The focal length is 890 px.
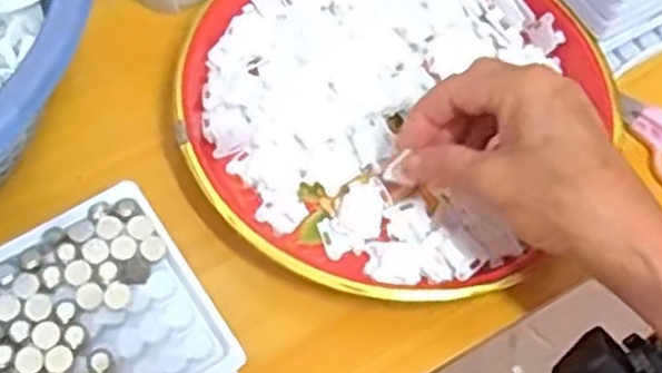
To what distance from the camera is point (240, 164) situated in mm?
445

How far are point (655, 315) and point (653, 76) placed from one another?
9.28 inches

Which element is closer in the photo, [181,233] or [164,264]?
[164,264]

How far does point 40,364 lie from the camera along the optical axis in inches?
13.45

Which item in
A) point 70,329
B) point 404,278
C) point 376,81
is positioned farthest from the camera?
point 376,81

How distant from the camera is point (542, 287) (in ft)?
1.509

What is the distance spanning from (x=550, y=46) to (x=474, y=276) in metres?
0.146

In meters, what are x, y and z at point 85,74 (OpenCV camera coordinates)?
(-0.135, -0.062, 0.477)

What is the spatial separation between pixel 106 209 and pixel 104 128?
0.364ft

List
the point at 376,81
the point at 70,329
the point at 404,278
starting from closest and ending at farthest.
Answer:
the point at 70,329 < the point at 404,278 < the point at 376,81

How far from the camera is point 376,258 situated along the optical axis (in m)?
0.429

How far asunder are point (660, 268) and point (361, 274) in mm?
136

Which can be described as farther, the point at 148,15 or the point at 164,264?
the point at 148,15

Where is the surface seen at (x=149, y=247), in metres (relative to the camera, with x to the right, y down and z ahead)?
(-0.076, 0.026, 0.370)

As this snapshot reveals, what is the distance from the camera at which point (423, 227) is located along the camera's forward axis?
433mm

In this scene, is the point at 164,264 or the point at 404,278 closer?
the point at 164,264

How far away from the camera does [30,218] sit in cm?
44.7

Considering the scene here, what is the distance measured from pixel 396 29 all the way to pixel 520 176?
143 mm

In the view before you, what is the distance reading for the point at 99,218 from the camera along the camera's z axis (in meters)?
0.374

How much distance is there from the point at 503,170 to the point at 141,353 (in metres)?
0.167

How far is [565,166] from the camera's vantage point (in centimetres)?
36.4

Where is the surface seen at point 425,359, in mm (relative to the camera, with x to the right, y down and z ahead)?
(45, 82, 434)

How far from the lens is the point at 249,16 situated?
1.575 feet
